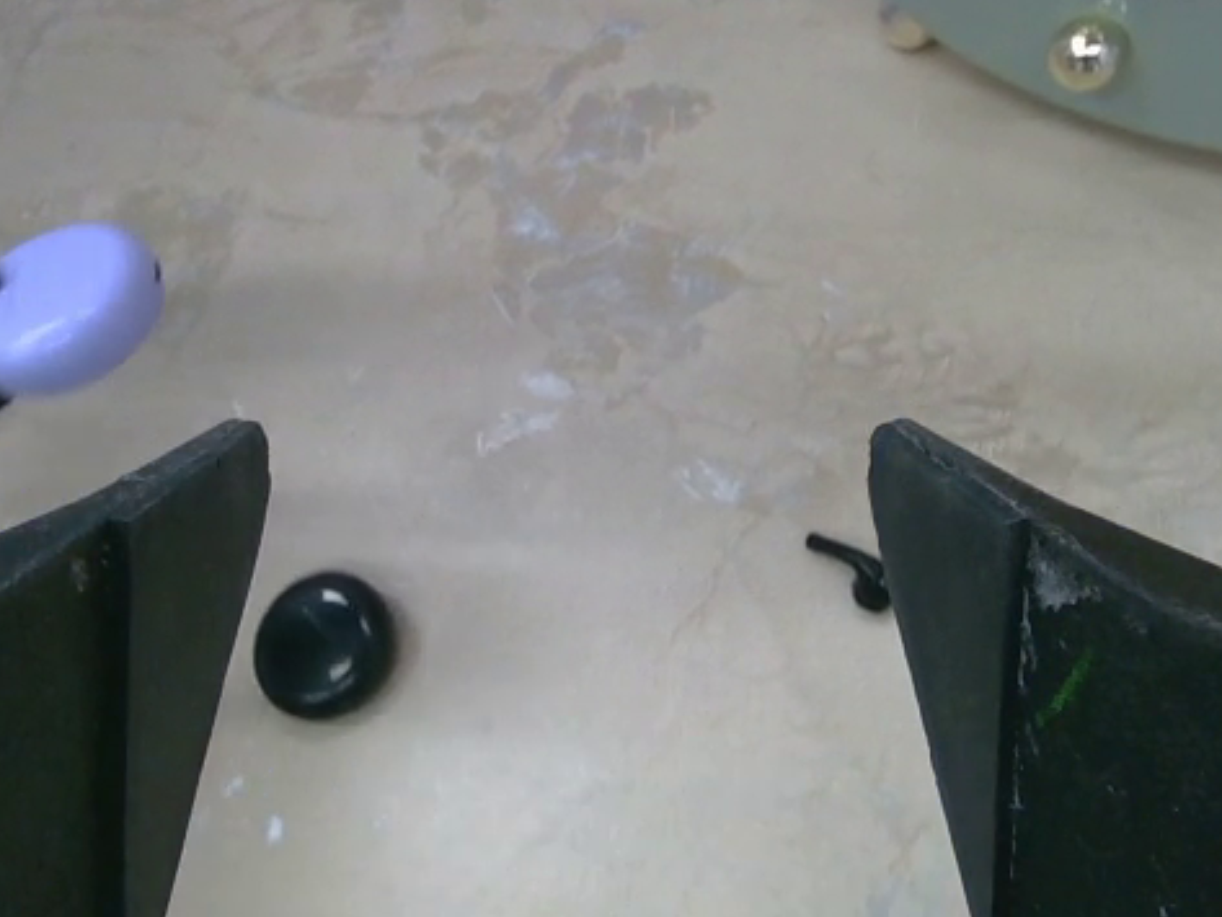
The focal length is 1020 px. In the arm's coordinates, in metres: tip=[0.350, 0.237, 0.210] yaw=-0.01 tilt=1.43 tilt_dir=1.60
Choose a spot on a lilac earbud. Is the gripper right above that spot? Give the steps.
Lilac earbud: at (73, 308)
Going straight down, the gripper lands at: (747, 694)
Offset right in the picture ~ -0.127 m
Offset up in the picture ~ 0.061 m
Picture right, in the arm's axes = (cos(yaw), sin(yaw)) = (cos(-0.01), sin(-0.01)) = (1.000, -0.010)
Picture up, in the arm's axes = (-sin(yaw), cos(yaw)) = (0.010, 1.000)
Move = offset right * picture right + offset up * picture up = -0.127 * (1.000, -0.010) + 0.061 * (0.010, 1.000) = (-0.126, 0.062) m
Goal = tip + move = (0.350, 0.237) + (-0.126, 0.062) = (0.224, 0.299) m
Distance to move = sqrt((-0.126)**2 + 0.062**2) = 0.140 m
Lined up (within 0.02 m)? 0.140 >= 0.02, so no
